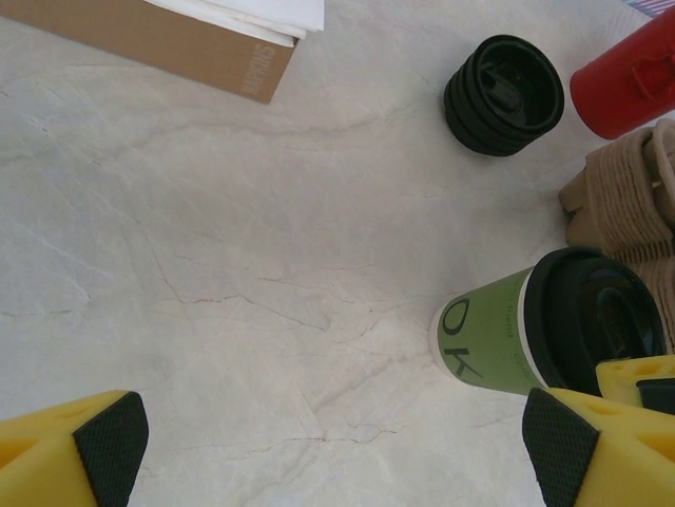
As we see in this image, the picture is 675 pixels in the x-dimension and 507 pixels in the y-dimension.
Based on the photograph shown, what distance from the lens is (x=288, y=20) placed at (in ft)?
0.813

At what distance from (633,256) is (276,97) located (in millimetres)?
308

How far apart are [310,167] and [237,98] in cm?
7.0

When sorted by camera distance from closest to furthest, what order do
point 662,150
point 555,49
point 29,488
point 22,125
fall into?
point 29,488 < point 22,125 < point 662,150 < point 555,49

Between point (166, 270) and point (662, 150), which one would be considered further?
point (662, 150)

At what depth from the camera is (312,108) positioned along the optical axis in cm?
31.5

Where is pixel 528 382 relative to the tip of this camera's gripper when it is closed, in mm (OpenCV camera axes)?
(102, 31, 122)

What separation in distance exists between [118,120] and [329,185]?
14.3cm

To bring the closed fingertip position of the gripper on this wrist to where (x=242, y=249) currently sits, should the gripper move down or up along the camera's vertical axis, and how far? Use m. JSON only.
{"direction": "up", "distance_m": 0.038}

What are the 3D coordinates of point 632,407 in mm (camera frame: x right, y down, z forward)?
(57, 29, 78)

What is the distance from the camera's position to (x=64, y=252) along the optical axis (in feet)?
0.737

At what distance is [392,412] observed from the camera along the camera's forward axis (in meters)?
0.278

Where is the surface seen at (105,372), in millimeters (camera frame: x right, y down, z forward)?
(-120, 62, 218)

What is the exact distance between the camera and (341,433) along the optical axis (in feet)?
0.853

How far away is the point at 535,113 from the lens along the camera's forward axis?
0.351m

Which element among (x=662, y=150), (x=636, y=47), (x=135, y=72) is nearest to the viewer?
(x=135, y=72)

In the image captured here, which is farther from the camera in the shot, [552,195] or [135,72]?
[552,195]

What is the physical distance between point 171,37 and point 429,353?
26.8 centimetres

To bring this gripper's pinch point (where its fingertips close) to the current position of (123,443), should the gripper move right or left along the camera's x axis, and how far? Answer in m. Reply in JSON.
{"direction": "left", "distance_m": 0.043}

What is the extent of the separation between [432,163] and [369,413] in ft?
0.678

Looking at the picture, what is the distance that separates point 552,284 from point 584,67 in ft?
1.247

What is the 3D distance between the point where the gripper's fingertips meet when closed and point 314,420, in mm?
176

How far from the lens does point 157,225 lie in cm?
24.8

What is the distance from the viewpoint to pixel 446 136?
0.365 metres

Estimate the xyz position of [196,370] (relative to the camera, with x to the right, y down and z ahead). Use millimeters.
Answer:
(-77, 66, 236)

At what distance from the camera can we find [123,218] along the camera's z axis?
9.51 inches

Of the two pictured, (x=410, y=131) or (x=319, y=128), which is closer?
(x=319, y=128)
